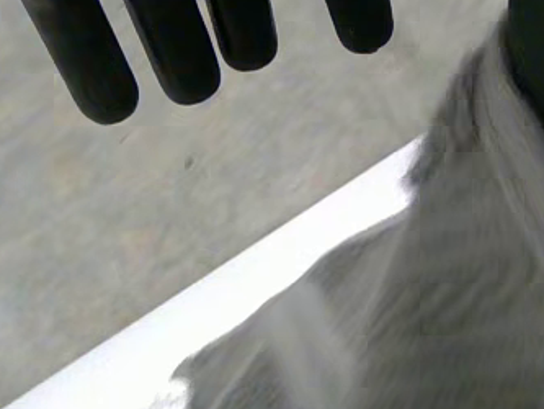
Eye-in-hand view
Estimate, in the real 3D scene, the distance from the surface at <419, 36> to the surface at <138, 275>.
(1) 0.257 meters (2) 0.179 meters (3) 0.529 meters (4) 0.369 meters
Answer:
4
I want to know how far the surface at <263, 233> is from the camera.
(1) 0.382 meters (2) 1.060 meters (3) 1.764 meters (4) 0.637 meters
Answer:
4
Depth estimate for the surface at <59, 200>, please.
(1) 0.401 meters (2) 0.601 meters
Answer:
2
